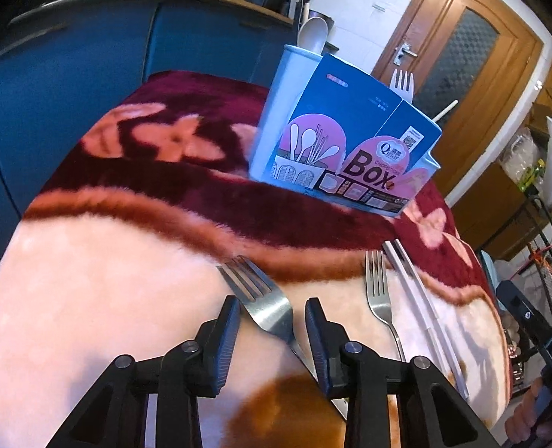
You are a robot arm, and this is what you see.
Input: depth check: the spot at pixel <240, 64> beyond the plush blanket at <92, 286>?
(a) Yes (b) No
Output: (a)
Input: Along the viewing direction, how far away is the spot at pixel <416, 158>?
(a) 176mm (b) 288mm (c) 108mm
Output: (a)
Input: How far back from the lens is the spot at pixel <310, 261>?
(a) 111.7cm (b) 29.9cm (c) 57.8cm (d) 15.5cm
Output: (d)
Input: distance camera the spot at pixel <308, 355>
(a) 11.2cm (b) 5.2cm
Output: (a)
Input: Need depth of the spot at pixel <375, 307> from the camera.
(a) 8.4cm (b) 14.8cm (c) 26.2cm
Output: (b)
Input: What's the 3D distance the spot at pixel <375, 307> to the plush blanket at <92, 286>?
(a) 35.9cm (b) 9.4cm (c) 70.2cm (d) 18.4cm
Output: (d)
